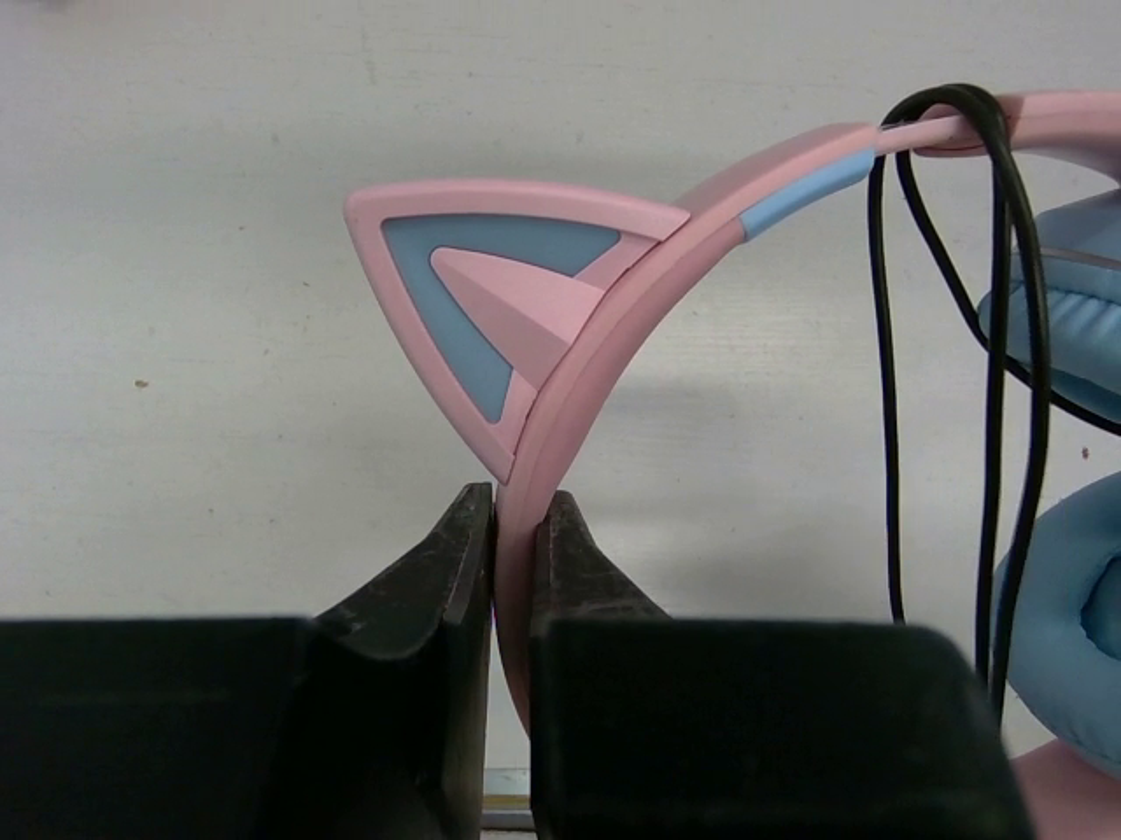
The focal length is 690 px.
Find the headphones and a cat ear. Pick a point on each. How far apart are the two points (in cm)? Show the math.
Headphones: pixel (519, 289), depth ≈ 10.9 cm
Cat ear: pixel (487, 272), depth ≈ 10.8 cm
Gap across the image ≈ 0.6 cm
Depth gap = 10.9 − 10.8 = 0.1 cm
Straight-line distance = √(gap across the image² + depth gap²) = √(0.6² + 0.1²) = 0.6 cm
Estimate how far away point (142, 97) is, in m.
0.374
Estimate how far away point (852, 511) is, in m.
0.379
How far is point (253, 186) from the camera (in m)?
0.375
